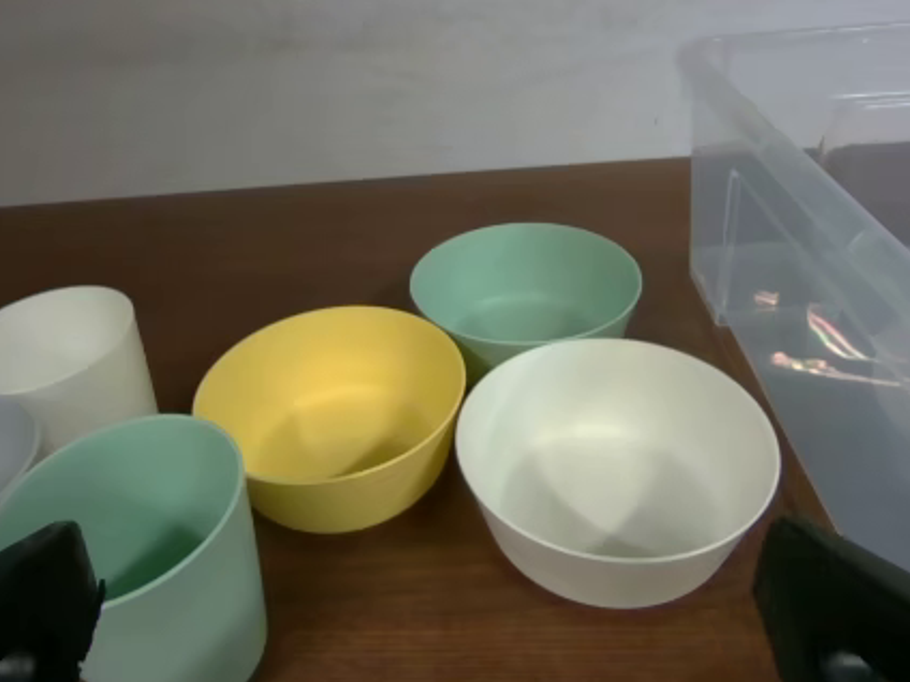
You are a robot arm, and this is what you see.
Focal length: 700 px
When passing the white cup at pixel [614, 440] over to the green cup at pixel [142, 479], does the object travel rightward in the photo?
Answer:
No.
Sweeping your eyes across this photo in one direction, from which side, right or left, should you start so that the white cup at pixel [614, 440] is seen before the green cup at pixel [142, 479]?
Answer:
Right.
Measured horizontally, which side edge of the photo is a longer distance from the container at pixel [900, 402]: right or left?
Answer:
Left.
